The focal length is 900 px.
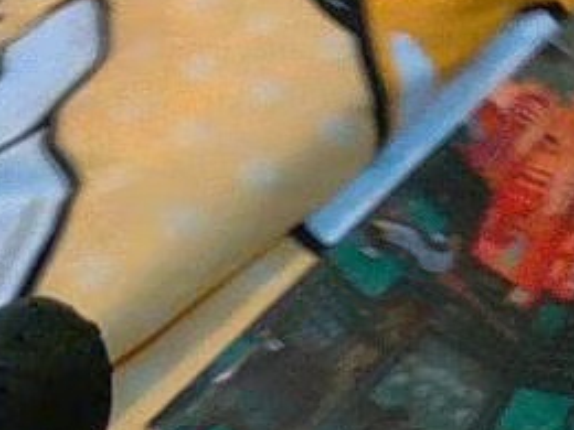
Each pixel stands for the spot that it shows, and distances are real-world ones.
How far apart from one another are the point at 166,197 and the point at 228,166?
19 mm

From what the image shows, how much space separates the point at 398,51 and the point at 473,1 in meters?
0.03

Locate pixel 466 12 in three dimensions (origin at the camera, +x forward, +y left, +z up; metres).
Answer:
(0.284, -0.057, 0.063)

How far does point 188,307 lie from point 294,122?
6.2cm

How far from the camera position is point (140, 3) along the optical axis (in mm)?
324

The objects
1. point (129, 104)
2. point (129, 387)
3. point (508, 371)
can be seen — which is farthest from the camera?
point (129, 104)

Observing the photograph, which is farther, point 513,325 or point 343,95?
point 343,95

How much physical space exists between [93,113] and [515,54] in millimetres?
134

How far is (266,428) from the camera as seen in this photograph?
21.9cm

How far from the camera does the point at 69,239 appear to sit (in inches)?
10.06

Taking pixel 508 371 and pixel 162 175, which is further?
pixel 162 175

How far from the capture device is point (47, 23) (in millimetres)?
351

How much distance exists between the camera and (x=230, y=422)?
224 mm

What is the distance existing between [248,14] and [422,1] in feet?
0.18

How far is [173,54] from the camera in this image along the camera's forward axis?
0.29 meters

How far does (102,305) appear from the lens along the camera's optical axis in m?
0.24

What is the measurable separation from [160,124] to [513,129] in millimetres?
104

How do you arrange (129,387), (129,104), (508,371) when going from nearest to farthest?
1. (508,371)
2. (129,387)
3. (129,104)

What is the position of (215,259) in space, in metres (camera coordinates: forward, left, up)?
(0.251, 0.020, -0.013)

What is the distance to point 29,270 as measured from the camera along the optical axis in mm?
253

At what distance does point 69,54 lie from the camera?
0.33 meters

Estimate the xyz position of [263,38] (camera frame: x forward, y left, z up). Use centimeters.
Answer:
(28.6, 0.7, 5.5)
